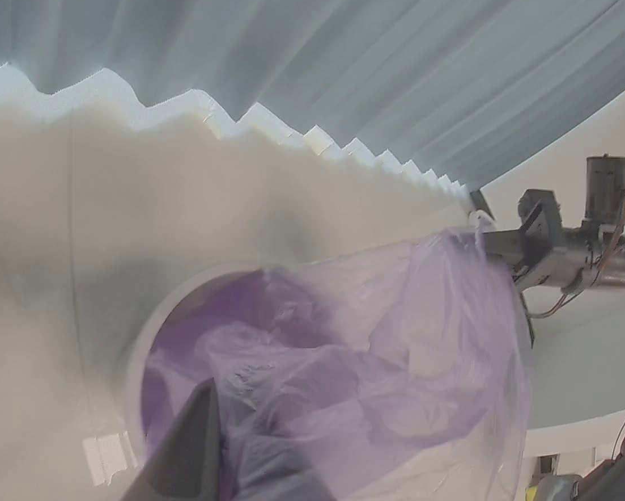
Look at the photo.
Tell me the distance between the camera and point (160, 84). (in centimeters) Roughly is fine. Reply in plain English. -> The distance from the camera to point (160, 84) comes out to 45 cm.
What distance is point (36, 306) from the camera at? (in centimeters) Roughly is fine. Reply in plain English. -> The distance from the camera to point (36, 306) is 28 cm.
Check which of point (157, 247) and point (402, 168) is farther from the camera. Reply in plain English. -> Of point (157, 247) and point (402, 168), the more remote from the camera is point (402, 168).
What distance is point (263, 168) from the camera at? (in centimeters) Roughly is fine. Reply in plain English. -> Point (263, 168) appears at a camera distance of 69 cm.
